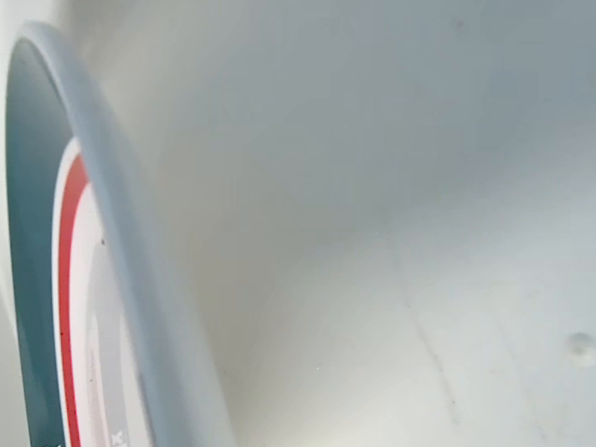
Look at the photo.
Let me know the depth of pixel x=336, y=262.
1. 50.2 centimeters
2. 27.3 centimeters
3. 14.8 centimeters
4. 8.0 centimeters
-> 3.
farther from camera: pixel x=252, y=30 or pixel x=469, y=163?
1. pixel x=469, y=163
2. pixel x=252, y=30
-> 2.
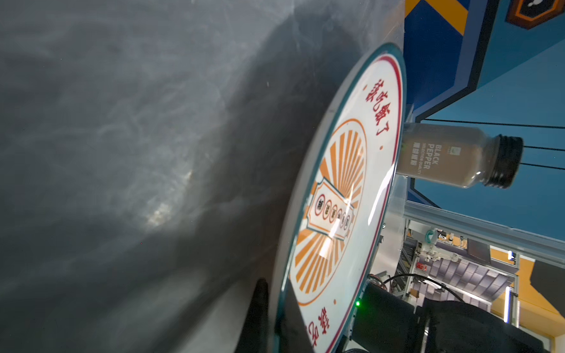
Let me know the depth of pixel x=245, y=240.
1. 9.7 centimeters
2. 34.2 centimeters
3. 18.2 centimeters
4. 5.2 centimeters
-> 1.
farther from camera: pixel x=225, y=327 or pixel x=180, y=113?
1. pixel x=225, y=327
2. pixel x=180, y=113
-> 1.
